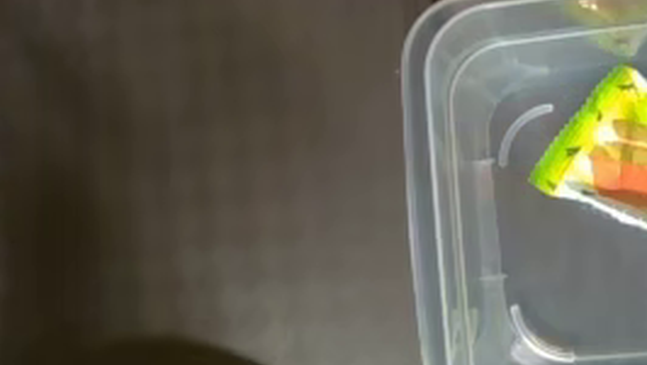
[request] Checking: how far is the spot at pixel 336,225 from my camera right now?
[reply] 0.327 m.
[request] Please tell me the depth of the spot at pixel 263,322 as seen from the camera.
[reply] 0.333 m.
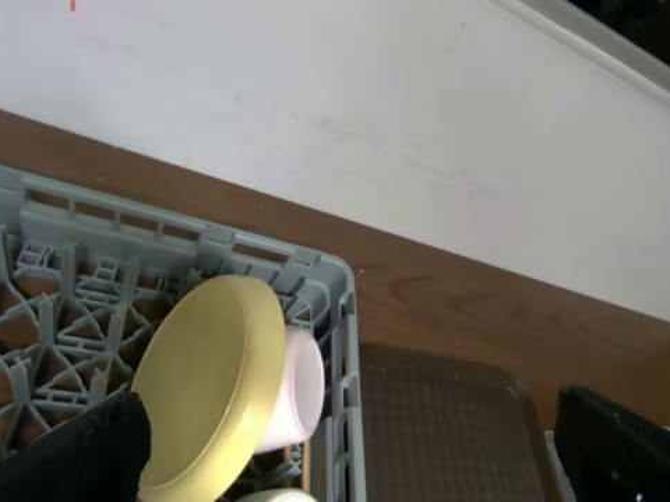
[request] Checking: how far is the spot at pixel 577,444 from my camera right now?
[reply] 0.079 m.
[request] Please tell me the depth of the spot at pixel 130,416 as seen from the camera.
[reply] 0.092 m.
